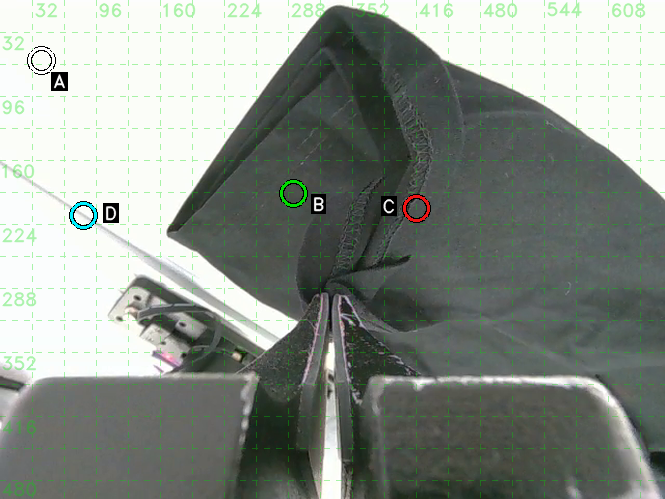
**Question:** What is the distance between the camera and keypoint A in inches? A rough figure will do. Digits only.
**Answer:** 8

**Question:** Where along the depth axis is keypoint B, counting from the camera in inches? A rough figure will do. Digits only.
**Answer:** 9

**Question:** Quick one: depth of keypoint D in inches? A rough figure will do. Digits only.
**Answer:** 11

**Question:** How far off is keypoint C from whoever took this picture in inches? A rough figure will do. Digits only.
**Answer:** 8

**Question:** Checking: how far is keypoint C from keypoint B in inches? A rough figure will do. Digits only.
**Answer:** 3

